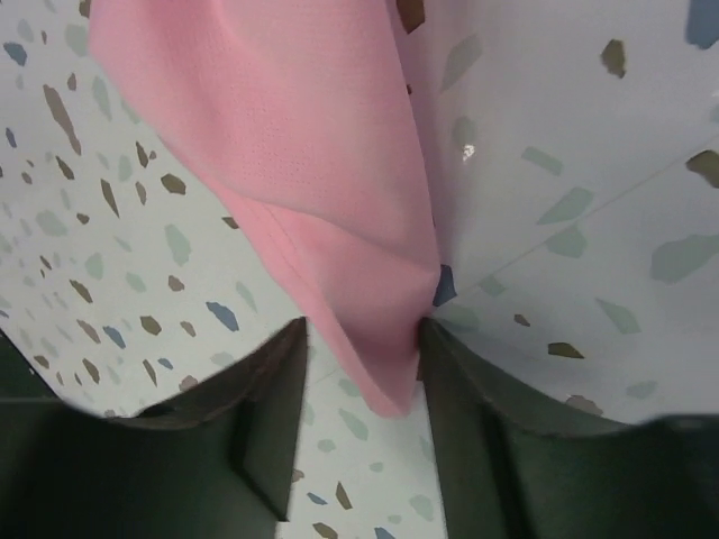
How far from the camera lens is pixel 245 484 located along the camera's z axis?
75 millimetres

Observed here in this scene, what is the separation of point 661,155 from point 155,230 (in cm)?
19.1

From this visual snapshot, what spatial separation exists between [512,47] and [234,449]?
0.106 metres

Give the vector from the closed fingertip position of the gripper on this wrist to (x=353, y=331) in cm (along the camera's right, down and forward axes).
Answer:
(-0.3, 0.0, -0.7)

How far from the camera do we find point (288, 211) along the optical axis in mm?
127

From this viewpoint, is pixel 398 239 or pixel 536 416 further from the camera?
pixel 398 239

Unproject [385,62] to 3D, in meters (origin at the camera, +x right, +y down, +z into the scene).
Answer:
(0.004, -0.048, 0.098)

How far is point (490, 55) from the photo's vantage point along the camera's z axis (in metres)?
0.109

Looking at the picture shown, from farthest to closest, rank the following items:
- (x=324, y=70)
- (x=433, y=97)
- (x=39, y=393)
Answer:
1. (x=39, y=393)
2. (x=433, y=97)
3. (x=324, y=70)

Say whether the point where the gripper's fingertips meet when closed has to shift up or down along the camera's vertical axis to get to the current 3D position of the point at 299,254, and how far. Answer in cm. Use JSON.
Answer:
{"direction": "up", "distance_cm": 2.5}

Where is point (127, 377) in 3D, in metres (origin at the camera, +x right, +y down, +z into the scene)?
(-0.150, 0.063, 0.272)

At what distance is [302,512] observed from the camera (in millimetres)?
240

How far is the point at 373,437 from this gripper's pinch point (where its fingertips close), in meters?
0.064

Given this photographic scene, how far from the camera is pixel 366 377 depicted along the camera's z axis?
0.502ft

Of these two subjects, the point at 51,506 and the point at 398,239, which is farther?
the point at 398,239

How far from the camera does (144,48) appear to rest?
10.1 cm

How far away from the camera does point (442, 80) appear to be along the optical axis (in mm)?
116

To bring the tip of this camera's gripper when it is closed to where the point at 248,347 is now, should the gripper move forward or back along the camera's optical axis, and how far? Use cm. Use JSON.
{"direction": "forward", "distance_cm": 5.3}

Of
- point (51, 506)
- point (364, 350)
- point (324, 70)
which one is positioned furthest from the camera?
point (364, 350)

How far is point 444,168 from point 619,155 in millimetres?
44

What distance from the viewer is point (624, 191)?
10.7cm

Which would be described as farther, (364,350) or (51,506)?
(364,350)

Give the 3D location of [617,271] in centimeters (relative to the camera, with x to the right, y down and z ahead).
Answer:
(6.5, -0.1, 11.5)

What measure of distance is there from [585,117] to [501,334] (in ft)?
0.218

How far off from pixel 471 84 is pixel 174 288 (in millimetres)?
163

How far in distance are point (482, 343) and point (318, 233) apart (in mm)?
64

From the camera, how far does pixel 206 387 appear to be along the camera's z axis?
0.088 meters
